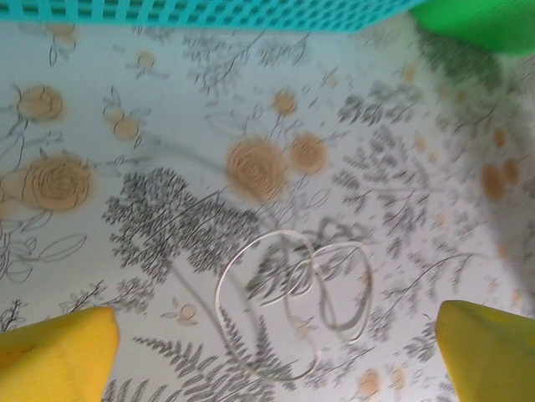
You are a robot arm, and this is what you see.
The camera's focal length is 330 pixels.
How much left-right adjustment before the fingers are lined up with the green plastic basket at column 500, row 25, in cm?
Right 20 cm
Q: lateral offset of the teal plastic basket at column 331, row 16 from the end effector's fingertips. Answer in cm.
Right 4 cm
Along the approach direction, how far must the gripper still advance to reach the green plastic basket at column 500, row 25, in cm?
26 cm
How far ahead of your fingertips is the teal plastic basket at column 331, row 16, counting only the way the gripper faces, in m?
0.17 m
